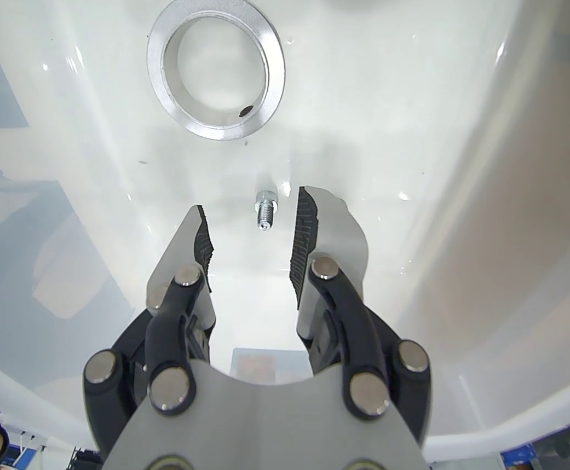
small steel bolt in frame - Yes
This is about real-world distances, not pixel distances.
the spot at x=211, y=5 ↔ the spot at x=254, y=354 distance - 16 cm
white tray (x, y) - x=484, y=161
